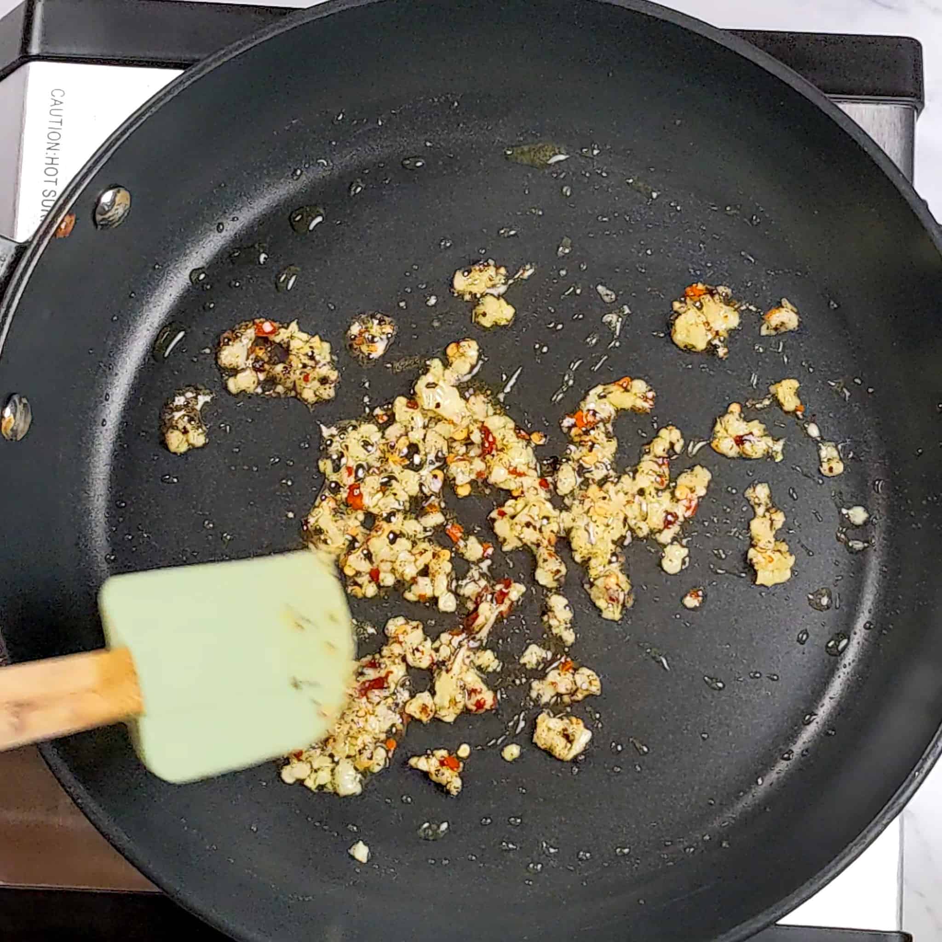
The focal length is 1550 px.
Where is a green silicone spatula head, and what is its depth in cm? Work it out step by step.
Location: (231, 659)
Edges: (139, 682), (351, 629)
Size in pixels = √((351 - 139)² + (682 - 629)²) = 219 px
Real size ≈ 6.8 cm
Depth = focal length · real size / size in pixels = 1550 · 6.8 / 219 = 48.1 cm
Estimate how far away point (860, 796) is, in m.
0.53
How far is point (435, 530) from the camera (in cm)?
54.1
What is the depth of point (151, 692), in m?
0.46
